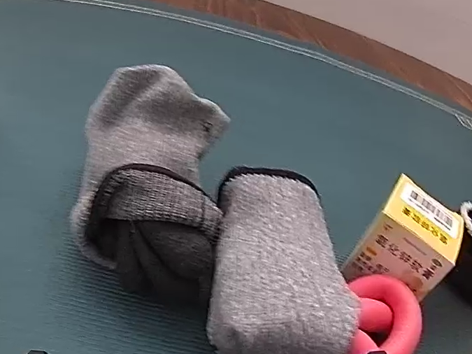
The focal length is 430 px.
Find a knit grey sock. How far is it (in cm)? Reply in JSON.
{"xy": [283, 315], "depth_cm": 13.2}
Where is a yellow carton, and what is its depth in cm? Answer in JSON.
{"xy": [411, 242], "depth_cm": 18.7}
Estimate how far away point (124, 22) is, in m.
0.397
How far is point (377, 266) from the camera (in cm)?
20.5
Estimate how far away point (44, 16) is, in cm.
36.7
